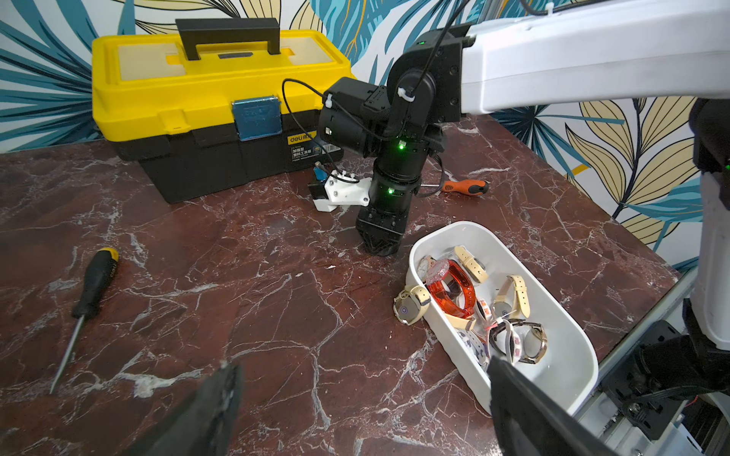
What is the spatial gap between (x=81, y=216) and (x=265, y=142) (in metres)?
0.293

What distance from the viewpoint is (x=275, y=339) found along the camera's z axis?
33.1cm

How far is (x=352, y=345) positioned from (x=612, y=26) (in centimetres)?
36.8

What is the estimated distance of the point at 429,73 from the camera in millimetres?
210

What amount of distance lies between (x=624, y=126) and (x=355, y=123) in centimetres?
65.7

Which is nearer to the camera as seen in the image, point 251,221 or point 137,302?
point 137,302

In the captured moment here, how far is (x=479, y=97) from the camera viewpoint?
211 millimetres

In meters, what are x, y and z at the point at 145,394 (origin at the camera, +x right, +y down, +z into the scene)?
(-0.241, 0.173, 0.280)

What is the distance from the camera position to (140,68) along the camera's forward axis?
0.323 metres

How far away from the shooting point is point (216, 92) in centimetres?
33.7

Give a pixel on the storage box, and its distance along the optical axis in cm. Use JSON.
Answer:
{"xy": [510, 259], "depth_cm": 39.1}

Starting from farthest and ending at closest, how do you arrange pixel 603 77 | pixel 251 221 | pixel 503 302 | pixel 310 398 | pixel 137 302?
pixel 251 221 → pixel 503 302 → pixel 137 302 → pixel 310 398 → pixel 603 77

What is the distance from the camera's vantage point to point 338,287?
1.266 ft

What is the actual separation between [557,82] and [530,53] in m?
0.030

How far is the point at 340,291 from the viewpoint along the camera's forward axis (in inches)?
15.04

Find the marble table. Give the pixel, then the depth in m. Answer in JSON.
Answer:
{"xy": [276, 296], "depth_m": 0.364}

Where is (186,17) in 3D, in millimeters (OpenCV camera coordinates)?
(-313, -346, 448)

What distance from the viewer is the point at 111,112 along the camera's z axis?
29.6cm

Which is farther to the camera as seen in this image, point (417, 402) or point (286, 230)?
point (286, 230)
